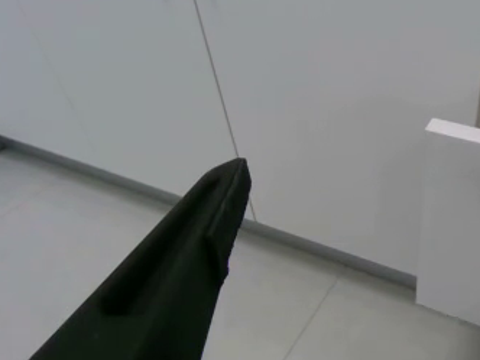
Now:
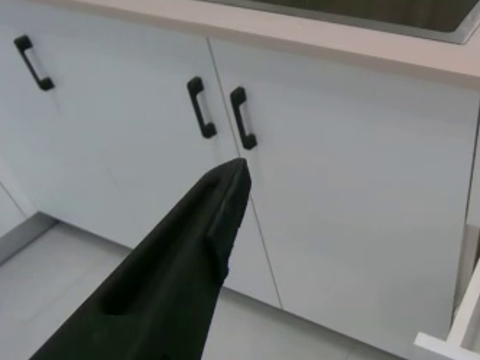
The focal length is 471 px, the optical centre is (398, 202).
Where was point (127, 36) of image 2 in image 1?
out of view
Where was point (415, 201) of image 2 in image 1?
[418, 2]
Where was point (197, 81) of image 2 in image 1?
out of view
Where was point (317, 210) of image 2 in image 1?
[289, 48]
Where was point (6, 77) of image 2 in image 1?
out of view
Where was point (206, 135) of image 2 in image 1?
out of view
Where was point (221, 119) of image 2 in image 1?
out of view
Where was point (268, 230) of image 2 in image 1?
[231, 98]
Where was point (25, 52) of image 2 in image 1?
out of view
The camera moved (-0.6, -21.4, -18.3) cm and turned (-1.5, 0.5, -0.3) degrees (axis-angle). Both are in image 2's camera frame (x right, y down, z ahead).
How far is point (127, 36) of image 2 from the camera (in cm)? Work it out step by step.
Match in image 1: out of view, so can't triangulate
Estimated depth ≈ 66.6 cm
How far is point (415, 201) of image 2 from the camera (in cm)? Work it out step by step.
Match in image 1: (418, 2)
Lens distortion: small
Without the rotation = (418, 2) rotated by (1.5, -0.5, 0.3) degrees = (415, -13)
Shift in y = -13 - 201 = -214 px
Pixels from centre = -13 - 202 = -215 px
Depth = (focal length × move down - pixels from centre × move ahead) / shift = (471 × (-21.4) - (-215) × (-18.3)) / (-214) = (-10079.4 - 3934.5) / (-214) = -14013.9 / (-214) = 65.5 cm
